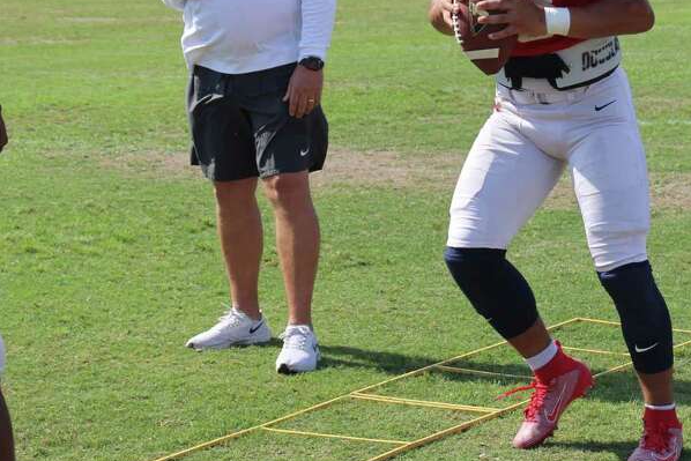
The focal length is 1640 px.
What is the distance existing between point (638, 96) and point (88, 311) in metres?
7.59

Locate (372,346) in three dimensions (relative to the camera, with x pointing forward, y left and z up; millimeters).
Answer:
(6804, -113, -476)

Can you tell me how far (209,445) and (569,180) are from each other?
5.32m

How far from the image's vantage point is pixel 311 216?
6729mm

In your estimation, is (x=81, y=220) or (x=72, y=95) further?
(x=72, y=95)

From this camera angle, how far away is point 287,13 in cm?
662

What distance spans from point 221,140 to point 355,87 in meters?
8.25

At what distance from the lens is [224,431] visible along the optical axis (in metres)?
5.74

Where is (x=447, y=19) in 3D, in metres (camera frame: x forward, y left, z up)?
(5.27, -0.33, 0.68)

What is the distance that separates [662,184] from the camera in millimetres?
10065

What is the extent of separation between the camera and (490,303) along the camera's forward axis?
17.9 feet

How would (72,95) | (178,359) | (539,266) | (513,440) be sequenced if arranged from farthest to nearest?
(72,95), (539,266), (178,359), (513,440)

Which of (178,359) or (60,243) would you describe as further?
(60,243)

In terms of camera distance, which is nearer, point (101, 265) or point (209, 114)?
point (209, 114)

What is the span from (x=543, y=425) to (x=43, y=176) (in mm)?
6116

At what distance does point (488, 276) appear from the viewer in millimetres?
5419

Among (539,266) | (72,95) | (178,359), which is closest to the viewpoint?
(178,359)

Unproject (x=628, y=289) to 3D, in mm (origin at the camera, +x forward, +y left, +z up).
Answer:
(5170, -896, -188)

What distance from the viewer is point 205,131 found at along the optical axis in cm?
683

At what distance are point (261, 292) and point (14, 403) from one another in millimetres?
1970

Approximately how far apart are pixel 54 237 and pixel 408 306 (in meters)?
2.49

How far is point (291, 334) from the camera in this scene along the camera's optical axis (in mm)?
6539

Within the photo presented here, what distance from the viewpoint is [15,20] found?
23.2m
